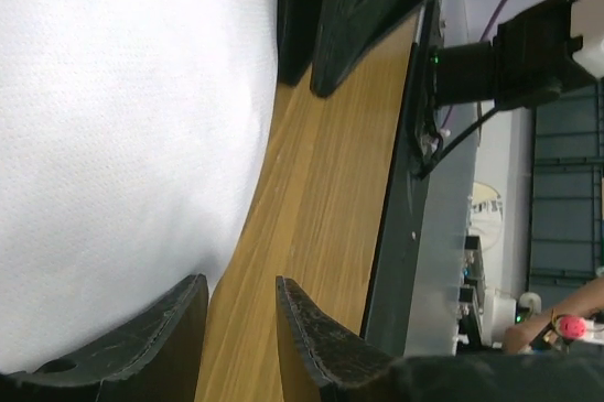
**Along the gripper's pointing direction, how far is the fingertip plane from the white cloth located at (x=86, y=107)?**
Roughly 0.7 in ahead of the tips.

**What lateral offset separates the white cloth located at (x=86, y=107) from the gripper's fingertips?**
Close to 1.5 in left.

